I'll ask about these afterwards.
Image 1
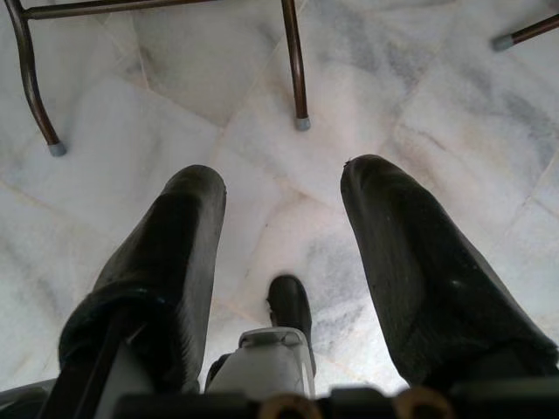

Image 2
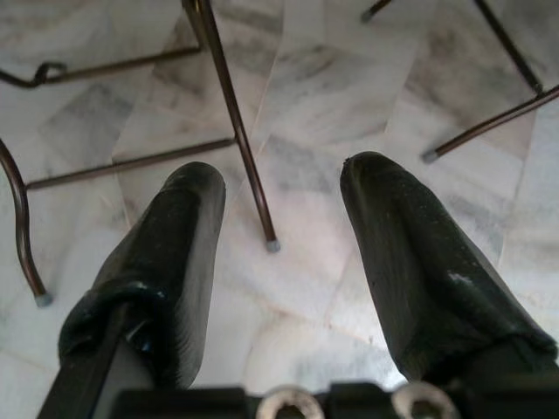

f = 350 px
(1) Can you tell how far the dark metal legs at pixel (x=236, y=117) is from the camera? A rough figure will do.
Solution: Approx. 66 centimetres.
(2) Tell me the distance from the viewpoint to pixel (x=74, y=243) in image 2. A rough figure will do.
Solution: Approx. 75 centimetres.
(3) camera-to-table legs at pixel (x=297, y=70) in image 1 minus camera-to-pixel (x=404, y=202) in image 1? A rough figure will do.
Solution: Approx. 51 centimetres.
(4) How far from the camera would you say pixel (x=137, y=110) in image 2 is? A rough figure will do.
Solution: Approx. 87 centimetres.
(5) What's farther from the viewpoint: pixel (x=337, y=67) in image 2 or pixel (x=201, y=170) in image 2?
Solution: Pixel (x=337, y=67) in image 2.
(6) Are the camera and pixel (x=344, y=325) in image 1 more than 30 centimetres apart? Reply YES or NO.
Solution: YES.
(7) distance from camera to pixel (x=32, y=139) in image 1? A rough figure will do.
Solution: Approx. 68 centimetres.
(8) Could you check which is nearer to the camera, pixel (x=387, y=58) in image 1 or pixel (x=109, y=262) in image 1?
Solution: Pixel (x=109, y=262) in image 1.
